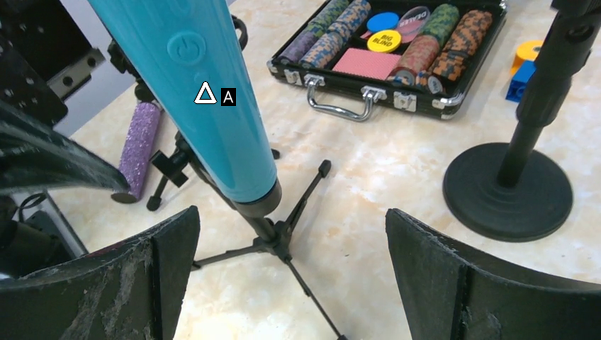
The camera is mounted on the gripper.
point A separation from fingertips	7.1 cm
